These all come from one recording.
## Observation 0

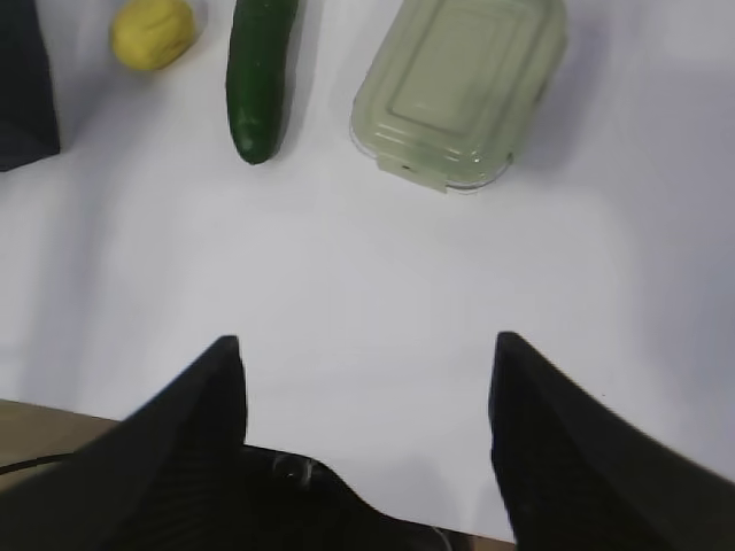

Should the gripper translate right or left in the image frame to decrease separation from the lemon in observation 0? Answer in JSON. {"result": "left"}
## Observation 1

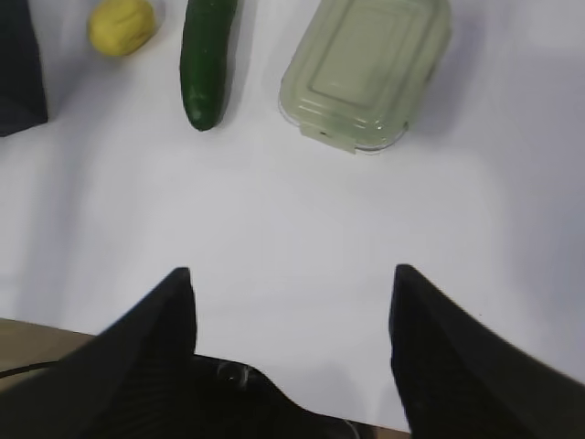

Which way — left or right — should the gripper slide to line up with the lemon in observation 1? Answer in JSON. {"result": "left"}
